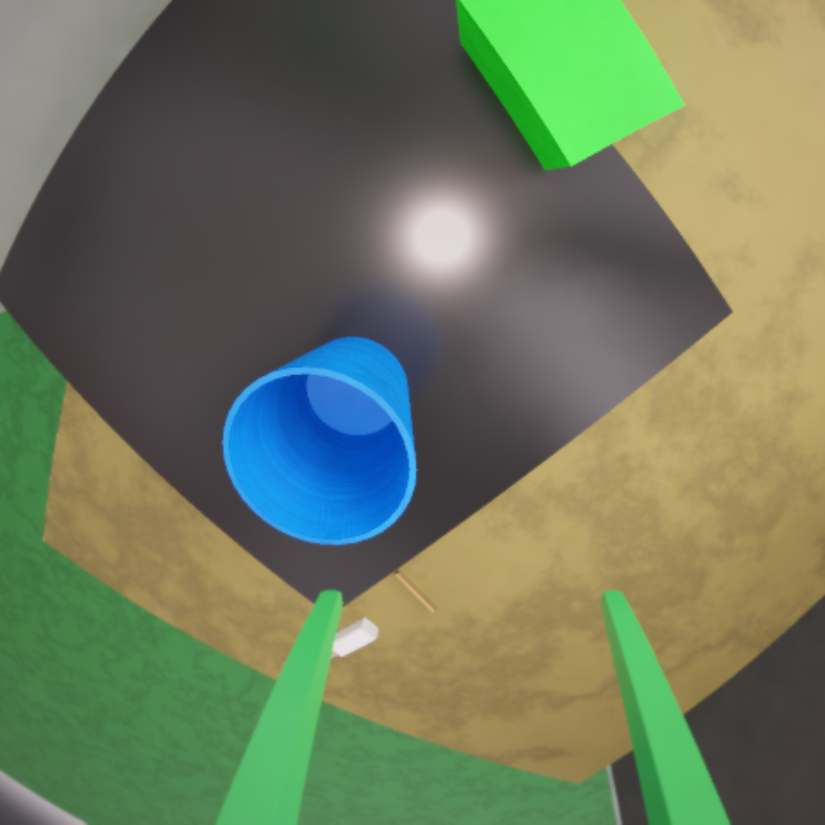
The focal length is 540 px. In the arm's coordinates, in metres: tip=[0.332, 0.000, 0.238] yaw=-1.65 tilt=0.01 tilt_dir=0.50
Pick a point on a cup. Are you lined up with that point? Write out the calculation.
Cup: at (325, 444)
Where the gripper would land: (473, 349)
Offset right in the picture: about -0.087 m
Offset up in the picture: about -0.051 m
Picture right, in the arm's axes = (cos(yaw), sin(yaw)) = (cos(-1.65), sin(-1.65)) = (-0.079, -0.997)
Picture up, in the arm's axes = (-sin(yaw), cos(yaw)) = (0.997, -0.079)
Move = offset right * picture right + offset up * picture up = -0.087 * (-0.079, -0.997) + (-0.051) * (0.997, -0.079) = (-0.044, 0.091) m
New position = tip + move = (0.332, 0.000) + (-0.044, 0.091) = (0.288, 0.091) m
Distance to move = sqrt((-0.044)^2 + 0.091^2) = 0.101 m
Lined up (within 0.02 m)? 0.101 >= 0.02, so no
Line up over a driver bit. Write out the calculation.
Driver bit: at (415, 590)
Where the gripper would land: (473, 349)
Offset right in the picture: about -0.043 m
Offset up in the picture: about -0.181 m
Picture right, in the arm's axes = (cos(yaw), sin(yaw)) = (cos(-1.65), sin(-1.65)) = (-0.079, -0.997)
Picture up, in the arm's axes = (-sin(yaw), cos(yaw)) = (0.997, -0.079)
Move = offset right * picture right + offset up * picture up = -0.043 * (-0.079, -0.997) + (-0.181) * (0.997, -0.079) = (-0.177, 0.057) m
New position = tip + move = (0.332, 0.000) + (-0.177, 0.057) = (0.155, 0.057) m
Distance to move = sqrt((-0.177)^2 + 0.057^2) = 0.186 m
Lined up to begin with (within 0.02 m)? 0.186 >= 0.02, so no
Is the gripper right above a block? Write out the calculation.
Block: at (568, 71)
Where the gripper would land: (473, 349)
Offset right in the picture: about 0.036 m
Offset up in the picture: about 0.141 m
Picture right, in the arm's axes = (cos(yaw), sin(yaw)) = (cos(-1.65), sin(-1.65)) = (-0.079, -0.997)
Picture up, in the arm's axes = (-sin(yaw), cos(yaw)) = (0.997, -0.079)
Move = offset right * picture right + offset up * picture up = 0.036 * (-0.079, -0.997) + 0.141 * (0.997, -0.079) = (0.138, -0.047) m
New position = tip + move = (0.332, 0.000) + (0.138, -0.047) = (0.470, -0.047) m
Distance to move = sqrt(0.138^2 + (-0.047)^2) = 0.146 m
Lined up (within 0.02 m)? 0.146 >= 0.02, so no
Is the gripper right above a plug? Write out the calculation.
Plug: at (354, 636)
Where the gripper would land: (473, 349)
Offset right in the picture: about -0.093 m
Offset up in the picture: about -0.226 m
Picture right, in the arm's axes = (cos(yaw), sin(yaw)) = (cos(-1.65), sin(-1.65)) = (-0.079, -0.997)
Picture up, in the arm's axes = (-sin(yaw), cos(yaw)) = (0.997, -0.079)
Move = offset right * picture right + offset up * picture up = -0.093 * (-0.079, -0.997) + (-0.226) * (0.997, -0.079) = (-0.218, 0.111) m
New position = tip + move = (0.332, 0.000) + (-0.218, 0.111) = (0.114, 0.111) m
Distance to move = sqrt((-0.218)^2 + 0.111^2) = 0.245 m
Lined up (within 0.02 m)? 0.245 >= 0.02, so no
